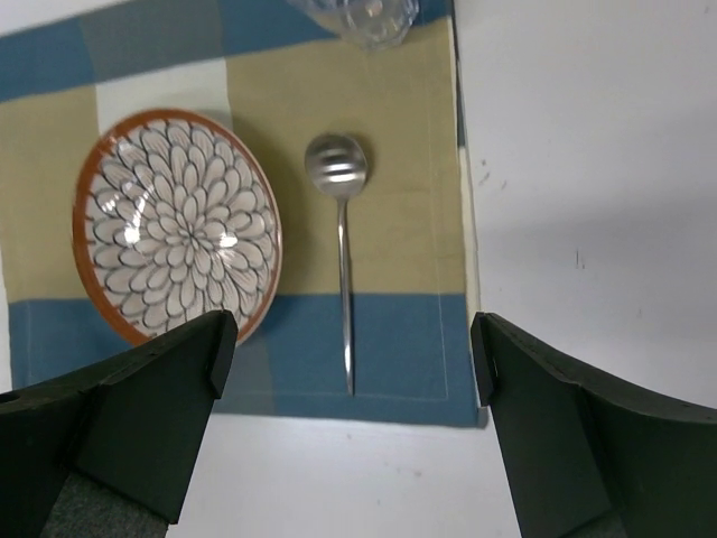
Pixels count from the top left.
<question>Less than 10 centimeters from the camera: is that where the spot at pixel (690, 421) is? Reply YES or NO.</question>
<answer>YES</answer>
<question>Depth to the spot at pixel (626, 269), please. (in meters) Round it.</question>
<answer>around 0.30 meters</answer>
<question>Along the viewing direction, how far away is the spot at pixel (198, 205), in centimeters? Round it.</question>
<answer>around 38 centimeters</answer>
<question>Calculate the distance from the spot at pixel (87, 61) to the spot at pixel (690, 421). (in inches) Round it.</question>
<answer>around 19 inches</answer>
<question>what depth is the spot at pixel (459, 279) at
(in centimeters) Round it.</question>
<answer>around 33 centimeters</answer>
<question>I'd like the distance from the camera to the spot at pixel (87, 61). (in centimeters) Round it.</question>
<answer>around 39 centimeters</answer>
